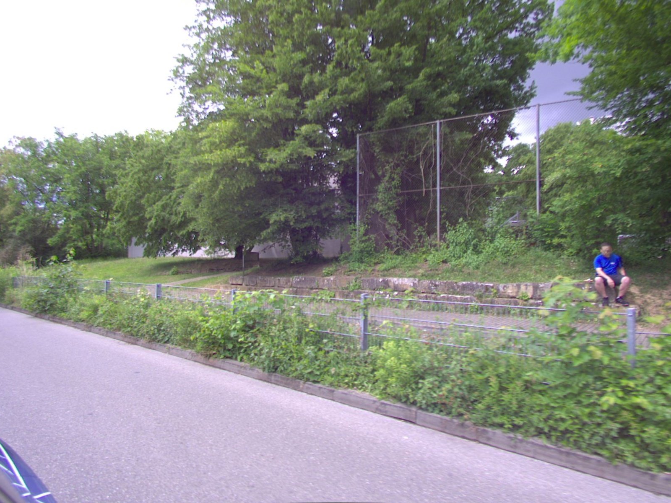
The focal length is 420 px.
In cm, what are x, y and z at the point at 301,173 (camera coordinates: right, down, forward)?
(-144, -320, 1769)

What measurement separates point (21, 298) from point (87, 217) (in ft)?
116

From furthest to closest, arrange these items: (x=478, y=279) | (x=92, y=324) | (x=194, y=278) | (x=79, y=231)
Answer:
1. (x=79, y=231)
2. (x=194, y=278)
3. (x=478, y=279)
4. (x=92, y=324)

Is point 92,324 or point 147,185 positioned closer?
point 92,324

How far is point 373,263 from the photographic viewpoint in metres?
13.6

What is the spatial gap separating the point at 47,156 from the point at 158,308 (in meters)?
50.3

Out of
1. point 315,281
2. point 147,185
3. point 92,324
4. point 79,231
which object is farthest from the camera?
point 79,231

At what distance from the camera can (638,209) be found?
8.76 meters

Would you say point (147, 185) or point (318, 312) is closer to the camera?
point (318, 312)

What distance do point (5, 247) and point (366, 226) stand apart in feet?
197

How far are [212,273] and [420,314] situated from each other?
68.3ft

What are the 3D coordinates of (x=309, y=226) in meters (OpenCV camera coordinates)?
(-0.89, -0.85, 14.31)

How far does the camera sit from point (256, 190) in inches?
633

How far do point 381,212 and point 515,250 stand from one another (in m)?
6.15

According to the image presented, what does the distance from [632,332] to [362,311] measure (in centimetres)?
588

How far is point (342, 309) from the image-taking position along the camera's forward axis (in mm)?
11440

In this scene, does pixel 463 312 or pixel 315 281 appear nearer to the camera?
pixel 463 312

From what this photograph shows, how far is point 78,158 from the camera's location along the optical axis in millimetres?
41936

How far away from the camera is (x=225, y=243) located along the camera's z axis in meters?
16.8

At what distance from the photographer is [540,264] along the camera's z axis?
34.8 ft

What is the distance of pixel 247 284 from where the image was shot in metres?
16.2

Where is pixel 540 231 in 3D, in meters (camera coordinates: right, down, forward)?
(5.53, -0.52, 11.20)

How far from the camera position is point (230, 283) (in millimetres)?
18734
